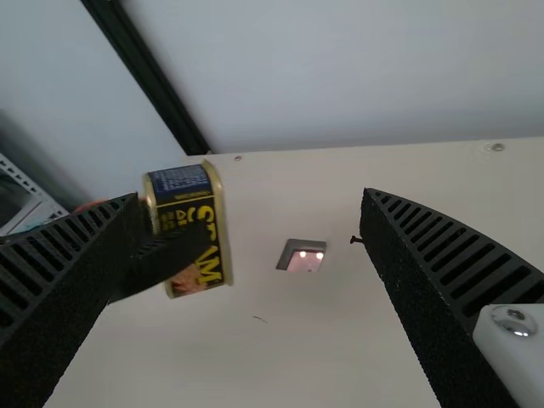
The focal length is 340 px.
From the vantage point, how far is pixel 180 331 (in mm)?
440

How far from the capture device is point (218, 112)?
69.3 cm

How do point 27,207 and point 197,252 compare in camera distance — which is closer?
point 197,252

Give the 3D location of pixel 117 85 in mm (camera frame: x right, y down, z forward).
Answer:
(-344, -262, 734)

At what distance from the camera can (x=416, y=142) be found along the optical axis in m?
0.557

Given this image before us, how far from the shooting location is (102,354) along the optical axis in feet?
1.510

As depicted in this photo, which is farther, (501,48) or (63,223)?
(501,48)

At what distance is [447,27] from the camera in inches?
16.83

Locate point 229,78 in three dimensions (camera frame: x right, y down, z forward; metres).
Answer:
(-0.081, -0.232, 0.618)

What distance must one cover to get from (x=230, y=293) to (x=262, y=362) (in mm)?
109

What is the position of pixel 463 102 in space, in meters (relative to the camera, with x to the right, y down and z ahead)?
(0.281, -0.149, 0.487)

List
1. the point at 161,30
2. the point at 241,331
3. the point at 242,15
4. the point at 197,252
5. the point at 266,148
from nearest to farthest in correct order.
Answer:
1. the point at 197,252
2. the point at 241,331
3. the point at 242,15
4. the point at 161,30
5. the point at 266,148

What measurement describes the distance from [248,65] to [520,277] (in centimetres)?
57.7

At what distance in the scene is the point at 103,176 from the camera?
3.584ft

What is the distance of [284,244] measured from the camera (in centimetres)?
47.8

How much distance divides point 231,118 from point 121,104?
29.0 centimetres

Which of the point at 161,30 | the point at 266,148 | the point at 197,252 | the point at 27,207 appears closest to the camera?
the point at 197,252

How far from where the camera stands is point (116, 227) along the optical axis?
0.103 m

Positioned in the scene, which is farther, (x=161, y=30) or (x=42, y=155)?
(x=42, y=155)

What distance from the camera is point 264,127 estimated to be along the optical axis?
67.7 centimetres

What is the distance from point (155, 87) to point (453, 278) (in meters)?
0.689

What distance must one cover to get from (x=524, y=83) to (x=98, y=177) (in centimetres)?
114.2
